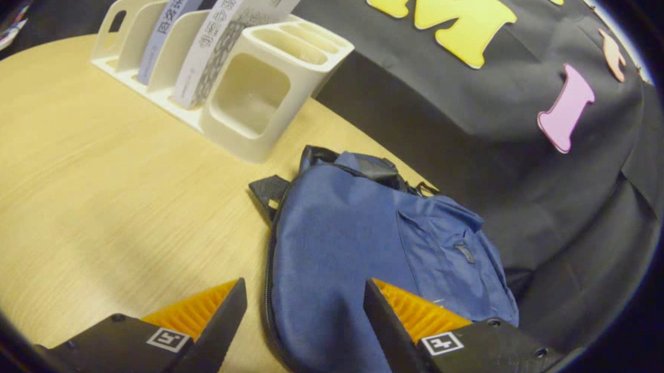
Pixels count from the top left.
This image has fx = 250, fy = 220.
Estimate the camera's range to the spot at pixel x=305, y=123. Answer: about 48.2cm
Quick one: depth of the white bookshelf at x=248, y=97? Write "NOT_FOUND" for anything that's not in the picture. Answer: about 27.2cm
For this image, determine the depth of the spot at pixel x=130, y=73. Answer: about 27.3cm
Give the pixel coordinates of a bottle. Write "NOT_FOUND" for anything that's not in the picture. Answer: NOT_FOUND
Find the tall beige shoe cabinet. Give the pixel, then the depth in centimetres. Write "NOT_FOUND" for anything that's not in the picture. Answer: NOT_FOUND
